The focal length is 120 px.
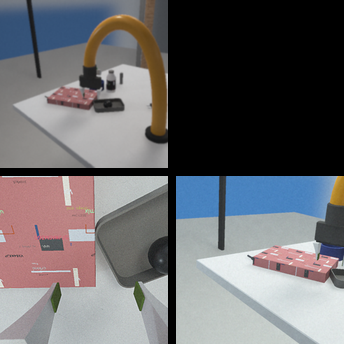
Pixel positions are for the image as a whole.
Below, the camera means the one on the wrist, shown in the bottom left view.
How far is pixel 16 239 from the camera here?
128 mm

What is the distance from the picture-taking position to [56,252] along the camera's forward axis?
0.430ft

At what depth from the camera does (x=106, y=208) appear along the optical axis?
13.3cm

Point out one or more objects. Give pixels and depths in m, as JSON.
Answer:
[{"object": "tray", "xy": [166, 216], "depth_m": 0.128}, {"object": "box", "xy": [30, 207], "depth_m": 0.112}]

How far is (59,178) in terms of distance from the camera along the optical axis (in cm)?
9.9

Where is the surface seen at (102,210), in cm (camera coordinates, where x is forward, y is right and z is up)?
(13.5, 2.2, 5.5)

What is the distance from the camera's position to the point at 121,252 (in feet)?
0.504

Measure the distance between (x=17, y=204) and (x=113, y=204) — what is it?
0.091 meters

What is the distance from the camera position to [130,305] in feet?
0.660

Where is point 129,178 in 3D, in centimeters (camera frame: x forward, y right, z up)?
(11.8, 4.6, 8.2)

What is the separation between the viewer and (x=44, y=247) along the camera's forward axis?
5.10 inches

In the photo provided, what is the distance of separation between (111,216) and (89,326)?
0.206 m

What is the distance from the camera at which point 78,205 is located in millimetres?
107

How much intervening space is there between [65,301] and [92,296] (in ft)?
0.148
